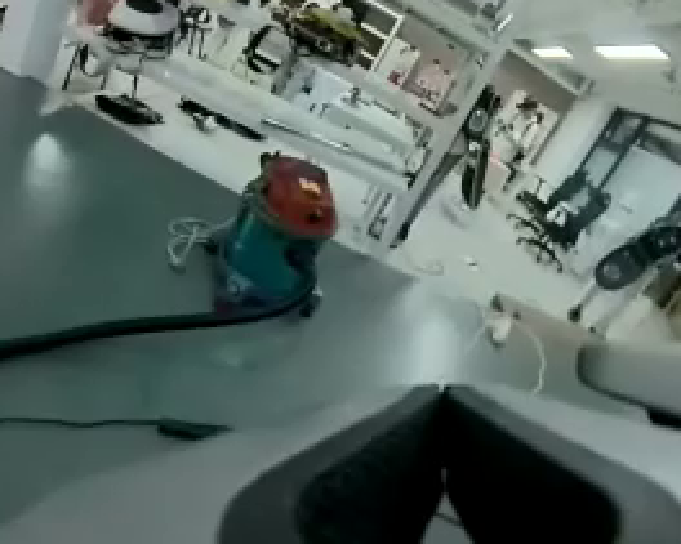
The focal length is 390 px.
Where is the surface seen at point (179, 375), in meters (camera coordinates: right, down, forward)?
(-0.402, 0.261, 0.982)

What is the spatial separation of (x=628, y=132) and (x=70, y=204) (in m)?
5.646

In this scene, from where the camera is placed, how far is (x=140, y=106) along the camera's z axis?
2120 mm

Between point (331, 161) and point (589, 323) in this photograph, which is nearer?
point (331, 161)

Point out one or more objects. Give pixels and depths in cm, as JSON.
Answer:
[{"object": "red-topped teal vacuum cleaner", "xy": [274, 235], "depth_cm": 114.7}]

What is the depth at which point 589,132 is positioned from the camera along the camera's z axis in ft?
13.913

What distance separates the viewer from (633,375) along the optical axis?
12.7 cm

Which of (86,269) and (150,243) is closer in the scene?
(86,269)

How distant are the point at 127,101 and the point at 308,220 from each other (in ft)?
5.616

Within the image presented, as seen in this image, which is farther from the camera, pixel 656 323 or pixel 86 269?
pixel 656 323

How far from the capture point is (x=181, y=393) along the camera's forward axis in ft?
3.113

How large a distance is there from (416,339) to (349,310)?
28.4cm

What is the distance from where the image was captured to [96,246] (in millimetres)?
1169

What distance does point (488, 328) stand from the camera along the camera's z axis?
5.776 ft

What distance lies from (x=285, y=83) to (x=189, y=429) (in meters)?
3.944

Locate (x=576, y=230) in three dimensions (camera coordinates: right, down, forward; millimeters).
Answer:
(2687, -401, 3911)

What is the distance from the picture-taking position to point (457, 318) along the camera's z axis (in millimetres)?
1749

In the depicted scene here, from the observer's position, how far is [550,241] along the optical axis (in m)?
4.179
